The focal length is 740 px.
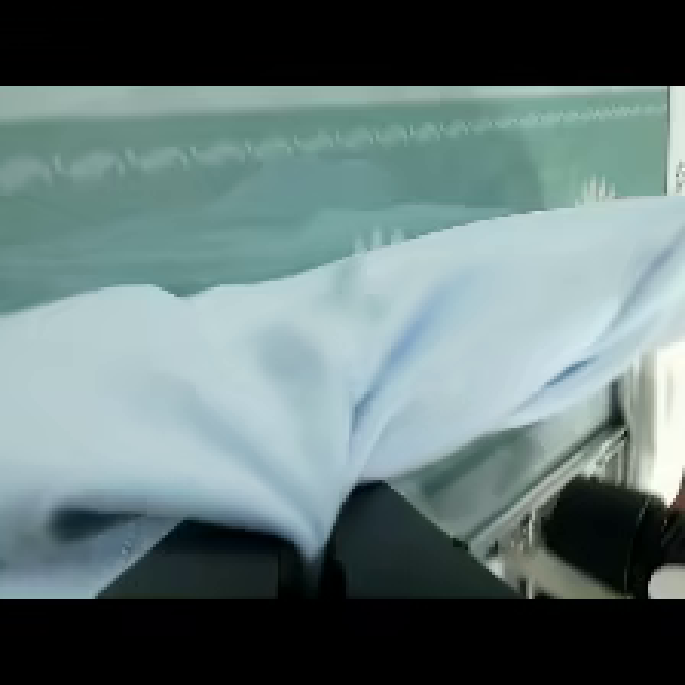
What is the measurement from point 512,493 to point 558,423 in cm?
9.3

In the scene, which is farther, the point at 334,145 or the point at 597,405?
the point at 597,405

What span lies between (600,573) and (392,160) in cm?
36.3

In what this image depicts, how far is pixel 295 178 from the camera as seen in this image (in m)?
0.41

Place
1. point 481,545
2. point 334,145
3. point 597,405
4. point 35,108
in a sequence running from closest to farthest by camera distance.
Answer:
point 35,108
point 334,145
point 481,545
point 597,405

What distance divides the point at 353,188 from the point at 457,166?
0.372ft

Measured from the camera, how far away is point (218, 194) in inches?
14.64

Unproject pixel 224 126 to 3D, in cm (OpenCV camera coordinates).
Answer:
(-4.8, -11.5, 37.2)

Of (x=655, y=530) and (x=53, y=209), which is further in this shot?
(x=655, y=530)

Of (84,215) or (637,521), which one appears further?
(637,521)

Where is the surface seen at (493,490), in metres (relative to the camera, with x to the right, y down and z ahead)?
(0.142, 0.111, 0.598)

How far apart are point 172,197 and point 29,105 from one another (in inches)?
2.99

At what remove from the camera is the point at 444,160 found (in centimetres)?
50.9

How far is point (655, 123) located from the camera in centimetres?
76.8

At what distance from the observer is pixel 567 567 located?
1.985 ft

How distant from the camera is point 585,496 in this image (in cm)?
62.9

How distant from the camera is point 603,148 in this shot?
68.5 centimetres

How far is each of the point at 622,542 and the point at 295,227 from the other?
1.223ft

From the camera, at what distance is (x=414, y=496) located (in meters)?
0.52

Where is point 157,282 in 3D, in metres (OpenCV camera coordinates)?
(-0.077, -0.034, 0.348)

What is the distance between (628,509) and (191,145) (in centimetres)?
45.6

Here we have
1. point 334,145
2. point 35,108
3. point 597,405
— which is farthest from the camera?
point 597,405

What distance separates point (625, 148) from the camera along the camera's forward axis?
721mm
